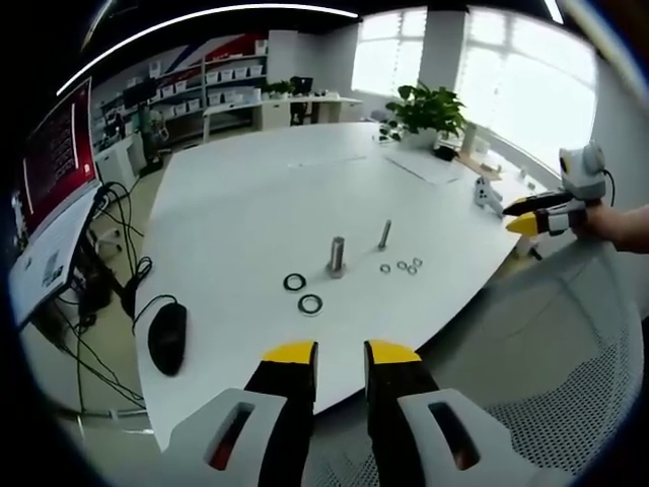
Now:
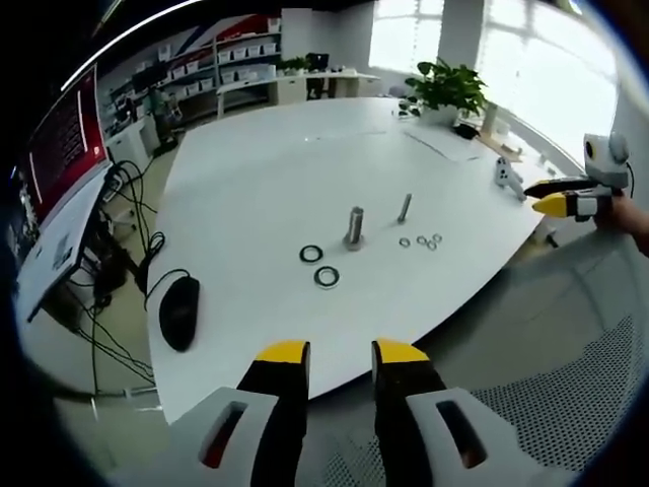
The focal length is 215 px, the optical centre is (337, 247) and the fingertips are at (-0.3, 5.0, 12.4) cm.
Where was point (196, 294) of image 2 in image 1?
[183, 320]
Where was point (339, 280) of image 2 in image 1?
[322, 308]
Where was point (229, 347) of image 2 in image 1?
[218, 372]
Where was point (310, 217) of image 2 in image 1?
[293, 246]
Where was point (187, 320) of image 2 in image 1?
[175, 345]
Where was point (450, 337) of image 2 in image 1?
[436, 354]
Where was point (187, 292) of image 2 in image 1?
[174, 318]
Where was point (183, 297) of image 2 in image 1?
[171, 323]
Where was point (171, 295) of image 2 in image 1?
[159, 320]
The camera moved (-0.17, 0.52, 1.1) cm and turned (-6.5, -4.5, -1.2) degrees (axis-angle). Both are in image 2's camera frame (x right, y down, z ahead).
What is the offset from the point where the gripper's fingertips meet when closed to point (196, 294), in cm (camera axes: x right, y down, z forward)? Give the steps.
In image 1: (183, 320)
Lens distortion: too large to triangulate
Depth ≈ 25.6 cm
Right of the camera ≈ -20.5 cm
Down from the camera ≈ 6.8 cm
From the fingertips = (right, down, depth) - fingertips = (-20.5, 6.8, 25.6) - (-0.3, 5.0, 12.4) = (-20.2, 1.8, 13.2) cm
Between the fingers? no
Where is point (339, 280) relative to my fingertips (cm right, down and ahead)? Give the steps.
In image 1: (322, 308)
Lens distortion: small
With the camera's turn undone = (322, 308) rotated by (6.5, 4.5, 1.2) degrees = (338, 282)
Parallax in y = 282 - 280 = 2 px, too small to triangulate
Depth ≈ 29.4 cm
Right of the camera = (x - centre x) · depth / focal length = (339 - 337) · 29.4 / 215 = 0.3 cm
Down from the camera = (y - centre y) · depth / focal length = (280 - 247) · 29.4 / 215 = 4.5 cm
From the fingertips = (right, down, depth) - fingertips = (0.3, 4.5, 29.4) - (-0.3, 5.0, 12.4) = (0.6, -0.5, 17.0) cm
Between the fingers? no
